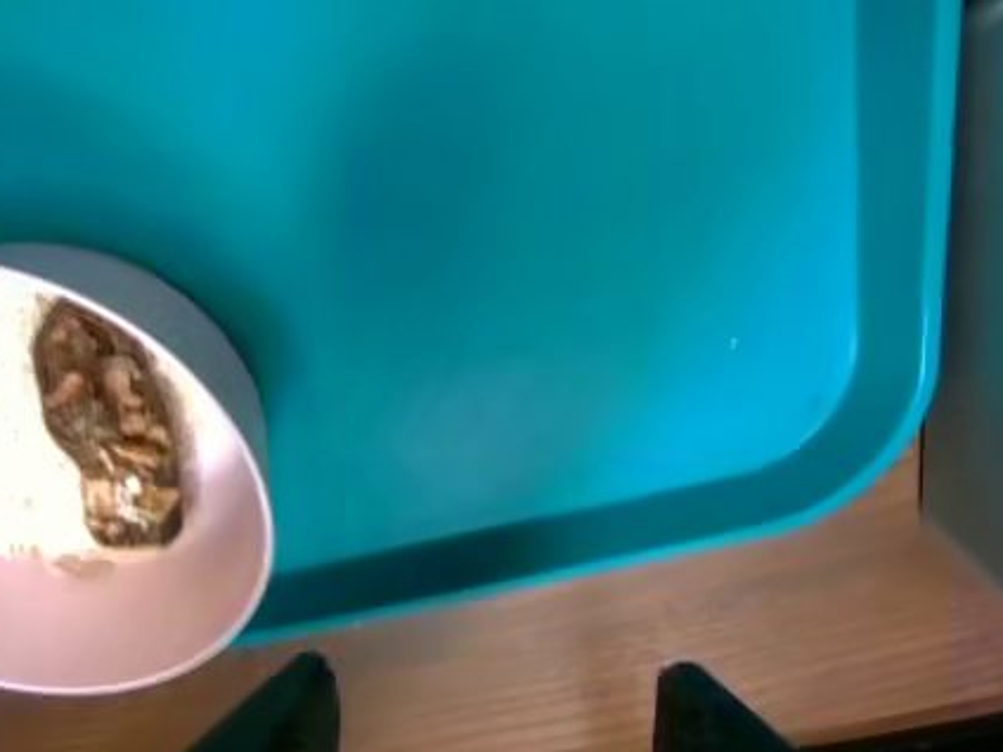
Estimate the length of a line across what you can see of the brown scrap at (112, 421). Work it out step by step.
True size ≈ 2.7 cm
Edges: (53, 436), (170, 408)
Apparent size = √((170 − 53)² + (436 − 408)²) = 120 px
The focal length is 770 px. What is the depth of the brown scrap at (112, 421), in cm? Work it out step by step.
Depth = focal length × true size ÷ apparent size = 770 × 2.7 ÷ 120 = 17.3 cm
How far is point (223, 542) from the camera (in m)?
0.204
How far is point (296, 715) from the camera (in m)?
0.078
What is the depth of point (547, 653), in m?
0.273
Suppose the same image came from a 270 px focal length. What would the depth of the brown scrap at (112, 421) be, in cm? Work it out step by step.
Depth = focal length × true size ÷ apparent size = 270 × 2.7 ÷ 120 = 6.1 cm
